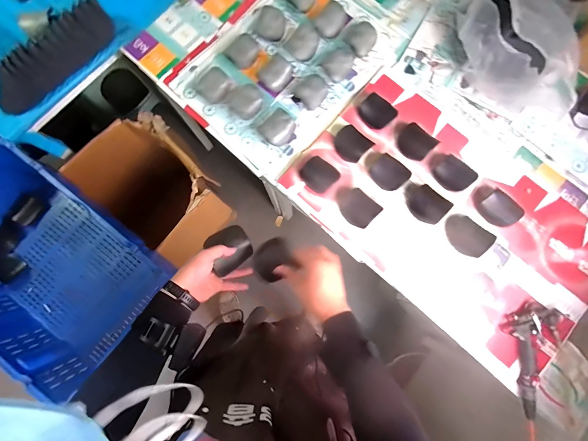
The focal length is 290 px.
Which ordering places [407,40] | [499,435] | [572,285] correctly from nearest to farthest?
[572,285] → [407,40] → [499,435]

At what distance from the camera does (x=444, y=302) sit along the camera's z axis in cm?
74.3

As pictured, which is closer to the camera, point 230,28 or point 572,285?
point 572,285

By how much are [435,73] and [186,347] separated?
0.944m

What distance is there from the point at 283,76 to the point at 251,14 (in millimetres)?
244

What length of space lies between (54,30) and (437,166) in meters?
1.094

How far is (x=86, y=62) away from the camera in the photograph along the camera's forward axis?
890 millimetres

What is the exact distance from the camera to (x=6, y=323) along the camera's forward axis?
880 mm

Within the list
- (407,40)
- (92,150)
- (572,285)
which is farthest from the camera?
(92,150)

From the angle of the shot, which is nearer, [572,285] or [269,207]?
[572,285]

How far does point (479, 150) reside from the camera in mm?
794

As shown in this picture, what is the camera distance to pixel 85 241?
37.88 inches

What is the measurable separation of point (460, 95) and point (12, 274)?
1.467 metres

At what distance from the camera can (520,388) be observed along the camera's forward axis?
0.683 meters

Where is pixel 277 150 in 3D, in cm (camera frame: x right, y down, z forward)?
(-4.5, -19.1, 78.9)

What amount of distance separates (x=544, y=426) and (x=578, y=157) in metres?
0.735

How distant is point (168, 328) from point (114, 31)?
934 mm

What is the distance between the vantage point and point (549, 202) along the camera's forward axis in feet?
2.518

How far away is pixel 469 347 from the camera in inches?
28.54

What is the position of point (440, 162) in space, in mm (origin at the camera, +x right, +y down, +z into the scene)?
(388, -153, 763)

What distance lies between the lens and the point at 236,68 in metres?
0.831

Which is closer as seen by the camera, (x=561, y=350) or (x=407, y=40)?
(x=561, y=350)

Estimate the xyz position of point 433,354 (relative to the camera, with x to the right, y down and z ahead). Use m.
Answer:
(0.765, 0.735, 1.575)
